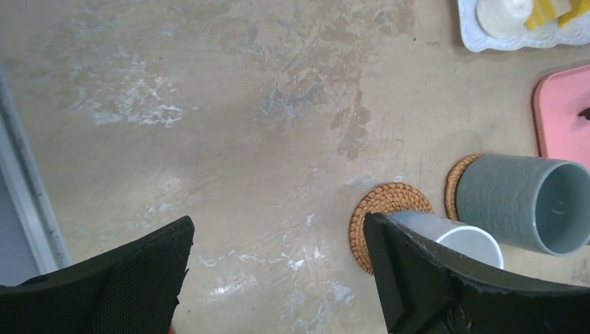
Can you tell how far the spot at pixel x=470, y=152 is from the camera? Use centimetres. Estimated at 35.8 centimetres.
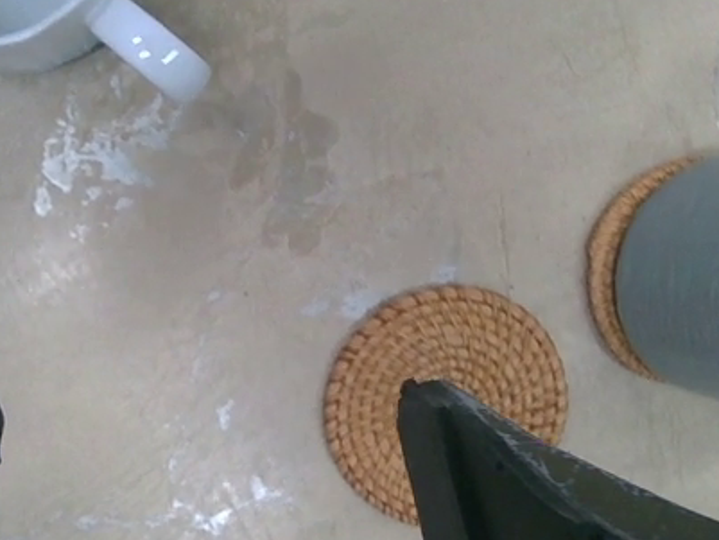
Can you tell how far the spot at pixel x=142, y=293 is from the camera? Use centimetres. Estimated at 30.8 centimetres.
